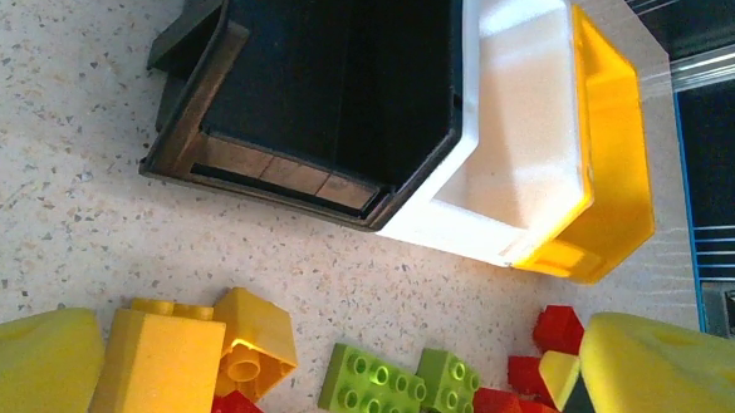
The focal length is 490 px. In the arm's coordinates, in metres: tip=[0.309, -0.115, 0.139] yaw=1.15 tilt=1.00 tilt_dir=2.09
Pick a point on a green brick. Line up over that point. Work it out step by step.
Green brick: at (364, 389)
Where the gripper would land: (140, 314)
Error right in the image ≈ 0.123 m
Error up in the image ≈ -0.040 m
Image right, in the arm's axes = (cos(yaw), sin(yaw)) = (cos(1.15), sin(1.15)) = (0.408, 0.913)
Image up, in the arm's axes = (-sin(yaw), cos(yaw)) = (-0.913, 0.408)
Move = error right · image right + error up · image up = 0.123 · (0.408, 0.913) + (-0.040) · (-0.913, 0.408) = (0.087, 0.096) m
New position = tip + move = (0.309, -0.115) + (0.087, 0.096) = (0.396, -0.019) m
Length of the move = √(0.087² + 0.096²) = 0.130 m
Lined up already (within 0.02 m)? 0.130 ≥ 0.02, so no
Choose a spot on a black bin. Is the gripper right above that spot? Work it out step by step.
Black bin: at (309, 55)
Where the gripper would land: (140, 314)
Error right in the image ≈ 0.086 m
Error up in the image ≈ 0.134 m
Image right, in the arm's axes = (cos(yaw), sin(yaw)) = (cos(1.15), sin(1.15)) = (0.408, 0.913)
Image up, in the arm's axes = (-sin(yaw), cos(yaw)) = (-0.913, 0.408)
Move = error right · image right + error up · image up = 0.086 · (0.408, 0.913) + 0.134 · (-0.913, 0.408) = (-0.087, 0.133) m
New position = tip + move = (0.309, -0.115) + (-0.087, 0.133) = (0.222, 0.018) m
Length of the move = √((-0.087)² + 0.133²) = 0.159 m
Lined up (within 0.02 m)? 0.159 ≥ 0.02, so no
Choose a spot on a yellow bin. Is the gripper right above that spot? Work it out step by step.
Yellow bin: at (616, 225)
Where the gripper would land: (140, 314)
Error right in the image ≈ 0.350 m
Error up in the image ≈ 0.059 m
Image right, in the arm's axes = (cos(yaw), sin(yaw)) = (cos(1.15), sin(1.15)) = (0.408, 0.913)
Image up, in the arm's axes = (-sin(yaw), cos(yaw)) = (-0.913, 0.408)
Move = error right · image right + error up · image up = 0.350 · (0.408, 0.913) + 0.059 · (-0.913, 0.408) = (0.089, 0.344) m
New position = tip + move = (0.309, -0.115) + (0.089, 0.344) = (0.398, 0.229) m
Length of the move = √(0.089² + 0.344²) = 0.355 m
Lined up (within 0.02 m)? 0.355 ≥ 0.02, so no
